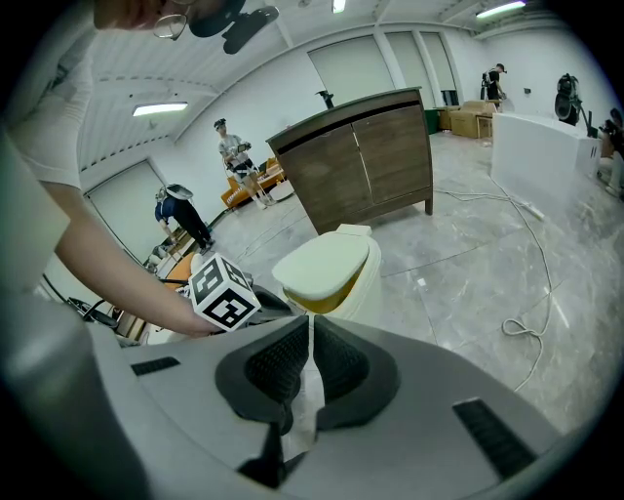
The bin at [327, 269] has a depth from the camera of 14.0 inches.
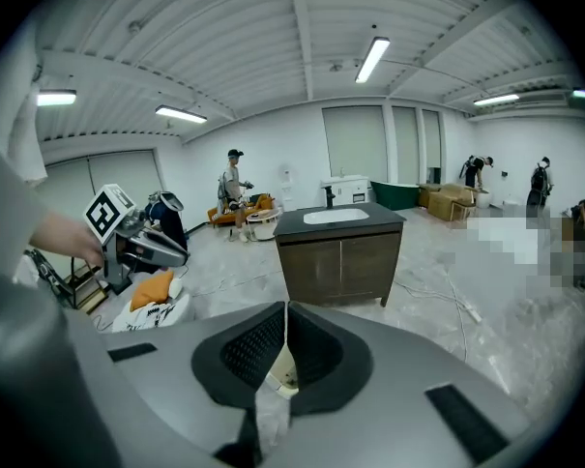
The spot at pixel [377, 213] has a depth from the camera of 35.4 inches.
